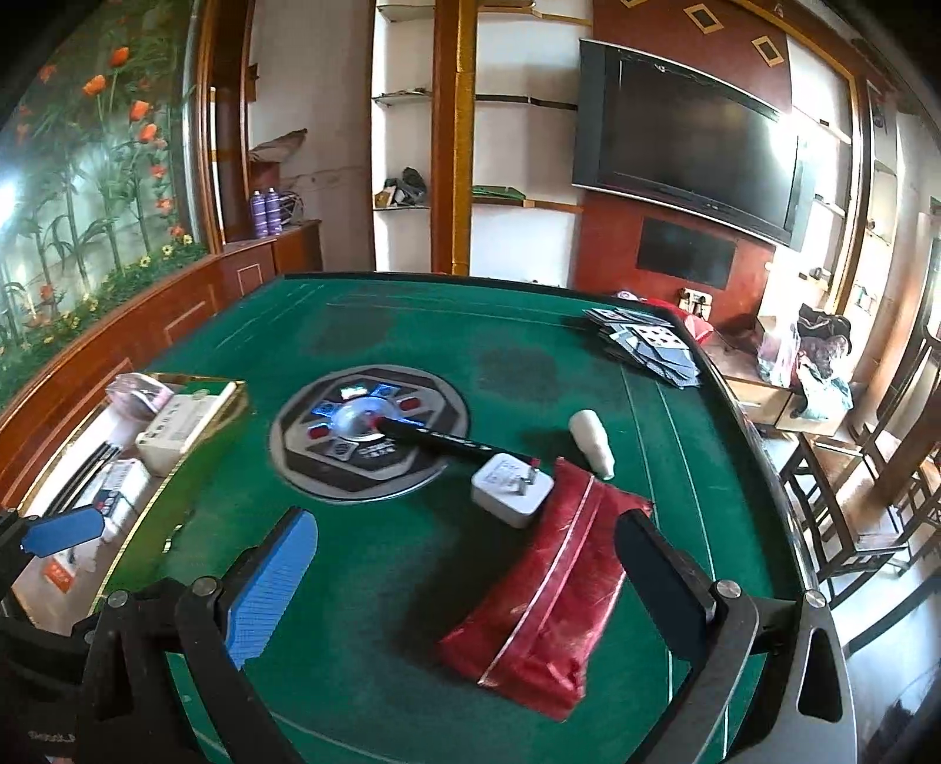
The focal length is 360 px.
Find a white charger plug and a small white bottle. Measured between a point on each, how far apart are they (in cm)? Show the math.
White charger plug: at (513, 486), depth ≈ 24.4 cm
Small white bottle: at (594, 444), depth ≈ 28.5 cm
Gap across the image ≈ 7.8 cm
Depth gap = 28.5 − 24.4 = 4.1 cm
Distance = √(gap across the image² + depth gap²) = √(7.8² + 4.1²) = 8.8 cm
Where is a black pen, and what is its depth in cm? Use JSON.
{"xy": [446, 439], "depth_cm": 29.6}
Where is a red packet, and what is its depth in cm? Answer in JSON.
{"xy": [547, 582], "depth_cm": 18.6}
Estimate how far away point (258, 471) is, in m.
0.275
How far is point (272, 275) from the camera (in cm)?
134.8
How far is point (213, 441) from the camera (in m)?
0.263
